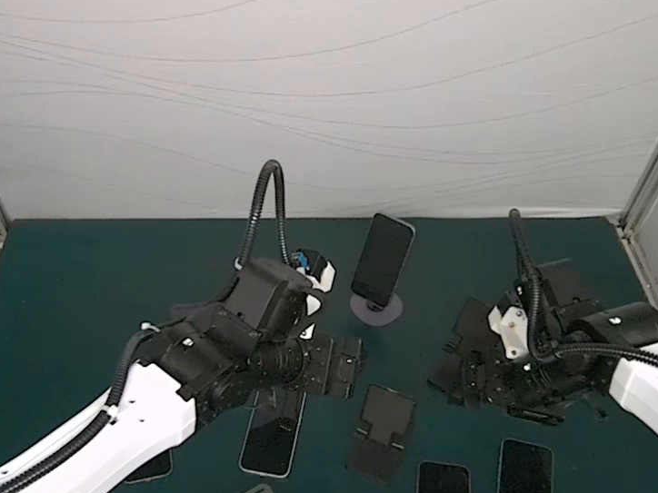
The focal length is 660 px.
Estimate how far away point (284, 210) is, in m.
0.679
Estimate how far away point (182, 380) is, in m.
0.533
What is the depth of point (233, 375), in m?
0.549
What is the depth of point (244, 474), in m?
0.927
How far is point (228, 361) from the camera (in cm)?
55.4
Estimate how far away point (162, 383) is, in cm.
52.8
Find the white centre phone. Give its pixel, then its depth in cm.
(254, 454), 93.4 cm
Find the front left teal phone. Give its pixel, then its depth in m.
(522, 468), 0.922 m
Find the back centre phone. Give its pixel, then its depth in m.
(388, 243), 1.008 m
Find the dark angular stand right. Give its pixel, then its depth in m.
(463, 368), 0.762 m
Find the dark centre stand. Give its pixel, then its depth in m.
(380, 438), 0.915 m
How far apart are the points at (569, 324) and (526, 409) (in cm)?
16.6
